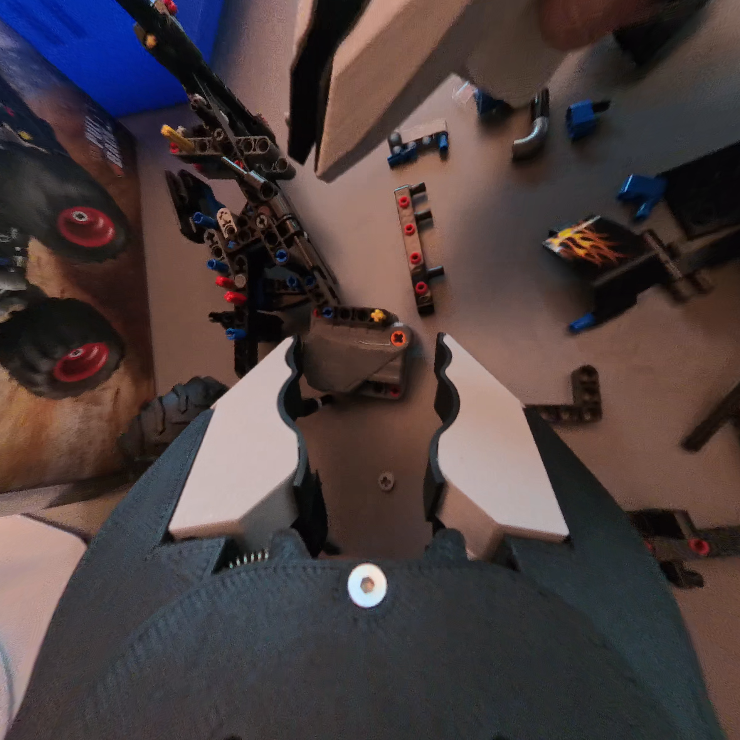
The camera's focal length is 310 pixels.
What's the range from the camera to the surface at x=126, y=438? 12.6 centimetres.
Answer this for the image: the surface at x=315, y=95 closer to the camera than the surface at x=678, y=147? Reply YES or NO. YES.
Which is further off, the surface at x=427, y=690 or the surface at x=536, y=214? The surface at x=536, y=214.
